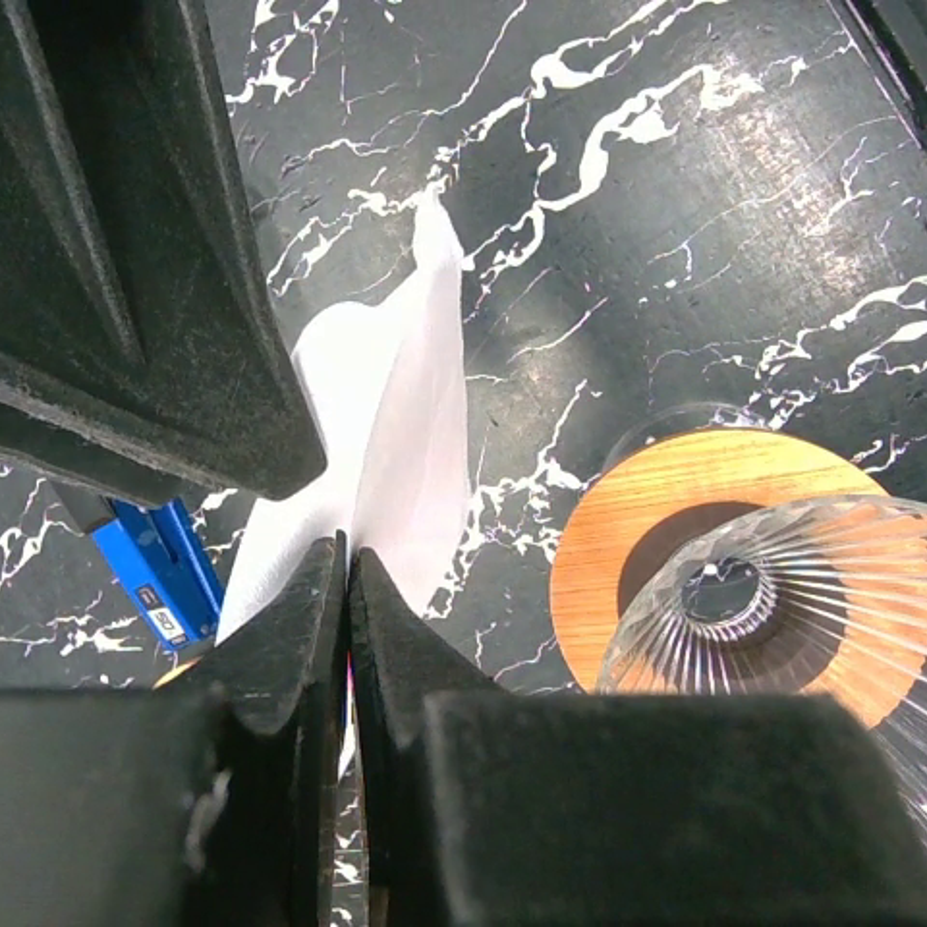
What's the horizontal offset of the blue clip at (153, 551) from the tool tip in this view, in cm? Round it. Left by 11 cm
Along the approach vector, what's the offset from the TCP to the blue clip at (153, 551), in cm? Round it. 15 cm
